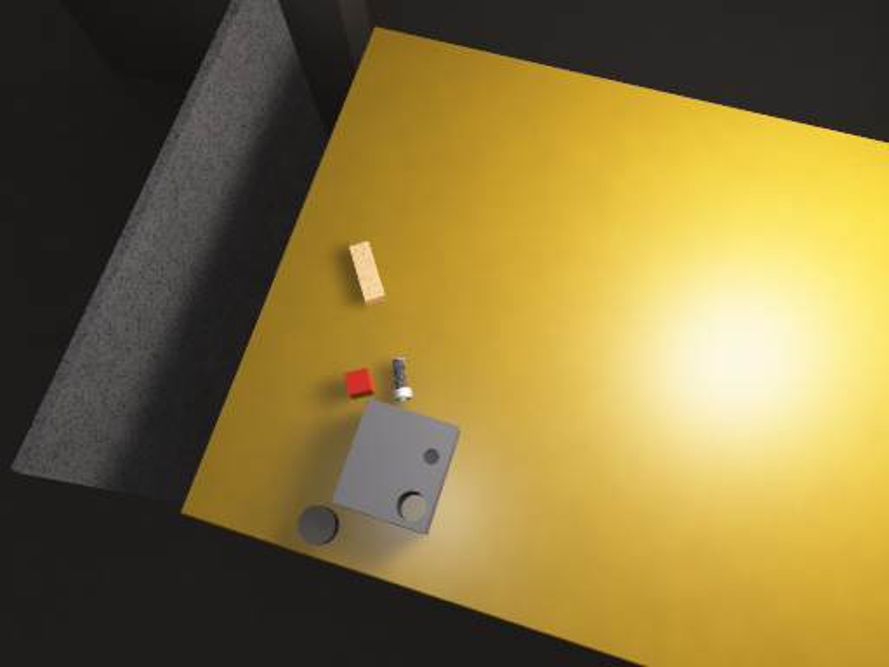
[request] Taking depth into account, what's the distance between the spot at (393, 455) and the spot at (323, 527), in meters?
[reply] 0.150 m
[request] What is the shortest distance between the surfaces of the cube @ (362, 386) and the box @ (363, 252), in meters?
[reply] 0.117 m
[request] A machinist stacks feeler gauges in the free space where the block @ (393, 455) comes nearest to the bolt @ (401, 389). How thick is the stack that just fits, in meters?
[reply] 0.016 m
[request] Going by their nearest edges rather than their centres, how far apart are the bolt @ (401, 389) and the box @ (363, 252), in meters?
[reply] 0.109 m
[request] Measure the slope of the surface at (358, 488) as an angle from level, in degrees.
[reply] 0 degrees
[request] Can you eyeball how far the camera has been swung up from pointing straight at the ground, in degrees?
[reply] 17 degrees
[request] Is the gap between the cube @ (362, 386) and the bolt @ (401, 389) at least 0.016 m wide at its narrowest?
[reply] Yes
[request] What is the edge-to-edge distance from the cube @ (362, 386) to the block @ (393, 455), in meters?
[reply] 0.020 m
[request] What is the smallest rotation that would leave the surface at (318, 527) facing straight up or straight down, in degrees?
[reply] 0 degrees
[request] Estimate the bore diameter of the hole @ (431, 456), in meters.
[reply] 0.023 m
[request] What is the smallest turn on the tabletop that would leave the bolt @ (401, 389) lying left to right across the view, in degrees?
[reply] 82 degrees
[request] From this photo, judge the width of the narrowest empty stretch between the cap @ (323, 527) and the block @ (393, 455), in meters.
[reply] 0.011 m
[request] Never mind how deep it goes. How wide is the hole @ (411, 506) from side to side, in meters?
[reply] 0.043 m
